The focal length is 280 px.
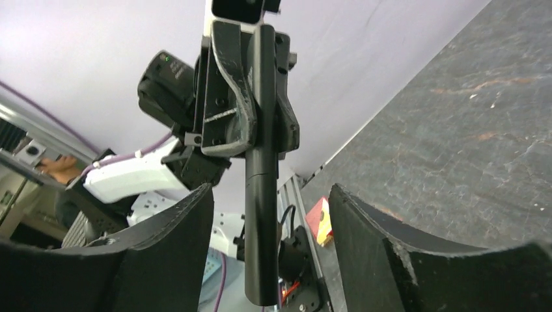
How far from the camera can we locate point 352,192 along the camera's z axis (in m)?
0.559

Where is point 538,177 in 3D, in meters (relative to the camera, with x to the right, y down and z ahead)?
(0.298, 0.023, 0.316)

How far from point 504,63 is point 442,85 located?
10.1cm

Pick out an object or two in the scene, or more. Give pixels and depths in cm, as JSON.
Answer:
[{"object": "remote", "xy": [260, 227], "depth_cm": 13.5}]

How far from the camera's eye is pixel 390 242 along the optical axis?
0.073 m

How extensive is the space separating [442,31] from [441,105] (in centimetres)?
27.8

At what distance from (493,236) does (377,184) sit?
0.694 feet

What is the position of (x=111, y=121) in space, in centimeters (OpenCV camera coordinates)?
(-41.3, -8.9, 70.9)

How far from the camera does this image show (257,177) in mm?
142

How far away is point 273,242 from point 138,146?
0.710 meters

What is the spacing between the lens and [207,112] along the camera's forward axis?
20.6cm

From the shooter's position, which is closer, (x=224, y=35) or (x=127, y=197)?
(x=224, y=35)

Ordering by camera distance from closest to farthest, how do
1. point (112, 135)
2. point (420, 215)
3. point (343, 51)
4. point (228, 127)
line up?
1. point (228, 127)
2. point (420, 215)
3. point (343, 51)
4. point (112, 135)

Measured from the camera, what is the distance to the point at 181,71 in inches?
11.06

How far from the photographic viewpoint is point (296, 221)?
0.660 m

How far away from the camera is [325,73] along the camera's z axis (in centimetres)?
69.0

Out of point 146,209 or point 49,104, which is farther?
point 49,104

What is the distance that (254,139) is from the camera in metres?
0.146
